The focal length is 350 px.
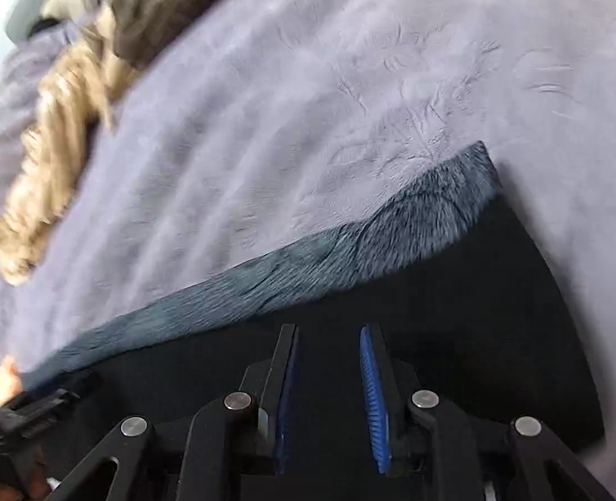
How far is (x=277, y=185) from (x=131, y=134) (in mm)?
280

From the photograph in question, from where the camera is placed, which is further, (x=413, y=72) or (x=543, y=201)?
(x=413, y=72)

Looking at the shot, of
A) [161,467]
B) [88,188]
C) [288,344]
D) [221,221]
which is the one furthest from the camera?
[88,188]

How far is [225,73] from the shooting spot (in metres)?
0.28

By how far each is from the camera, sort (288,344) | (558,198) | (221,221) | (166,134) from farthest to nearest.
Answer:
(166,134) > (221,221) > (558,198) > (288,344)

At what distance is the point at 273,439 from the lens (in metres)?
0.07

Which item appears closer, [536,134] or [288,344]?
[288,344]

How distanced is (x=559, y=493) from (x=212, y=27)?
471 mm

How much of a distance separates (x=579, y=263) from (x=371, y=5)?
227 mm

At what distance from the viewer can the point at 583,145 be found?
120 mm

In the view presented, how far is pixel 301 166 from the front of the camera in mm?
209

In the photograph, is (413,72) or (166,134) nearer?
(413,72)

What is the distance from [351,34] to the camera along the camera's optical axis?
0.21 metres

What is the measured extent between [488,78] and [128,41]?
1.562ft

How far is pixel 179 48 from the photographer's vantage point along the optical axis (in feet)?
1.25

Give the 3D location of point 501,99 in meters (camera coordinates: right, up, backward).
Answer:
(0.101, 0.080, -0.148)

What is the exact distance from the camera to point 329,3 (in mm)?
234

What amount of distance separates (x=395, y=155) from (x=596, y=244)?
0.11 meters

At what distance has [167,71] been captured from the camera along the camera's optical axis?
373 millimetres

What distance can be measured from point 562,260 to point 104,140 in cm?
56.0

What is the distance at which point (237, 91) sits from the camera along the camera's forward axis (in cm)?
26.8

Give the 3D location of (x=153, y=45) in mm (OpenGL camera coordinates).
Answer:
(-227, 291, -393)

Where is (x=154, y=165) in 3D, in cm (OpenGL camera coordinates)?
(-15.4, 8.3, -31.1)
